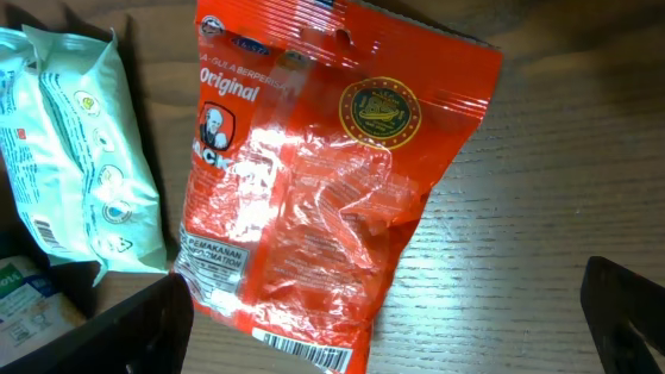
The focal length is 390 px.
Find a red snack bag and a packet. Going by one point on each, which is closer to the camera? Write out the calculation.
Red snack bag: at (347, 92), depth: about 13.6 cm
Packet: at (86, 195), depth: about 19.0 cm
Comparison: 13.6 < 19.0
Closer: red snack bag
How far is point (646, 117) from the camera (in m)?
0.14
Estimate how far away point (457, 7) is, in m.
0.14
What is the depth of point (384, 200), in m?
0.14
